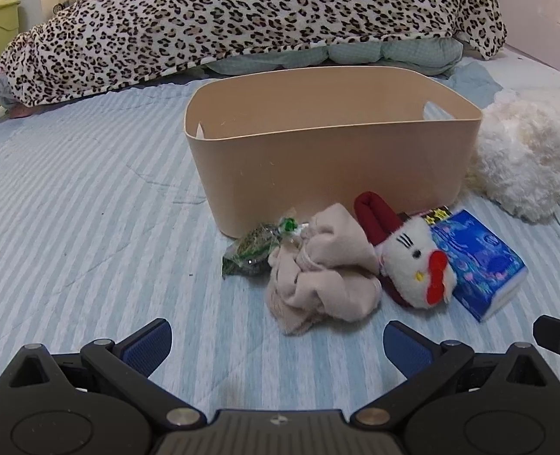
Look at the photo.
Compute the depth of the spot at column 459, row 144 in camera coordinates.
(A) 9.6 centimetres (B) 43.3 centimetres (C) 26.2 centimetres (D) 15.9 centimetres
(C)
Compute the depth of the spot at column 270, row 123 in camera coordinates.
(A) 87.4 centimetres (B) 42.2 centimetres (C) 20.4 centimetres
(B)
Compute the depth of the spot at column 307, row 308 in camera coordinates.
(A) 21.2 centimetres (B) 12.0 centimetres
(A)
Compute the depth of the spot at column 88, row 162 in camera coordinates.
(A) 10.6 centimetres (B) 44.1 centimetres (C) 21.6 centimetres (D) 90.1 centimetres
(B)
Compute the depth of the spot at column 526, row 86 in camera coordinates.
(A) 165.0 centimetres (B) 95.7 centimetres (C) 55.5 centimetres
(C)
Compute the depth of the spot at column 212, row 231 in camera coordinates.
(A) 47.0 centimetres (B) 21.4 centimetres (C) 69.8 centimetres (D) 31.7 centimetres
(D)
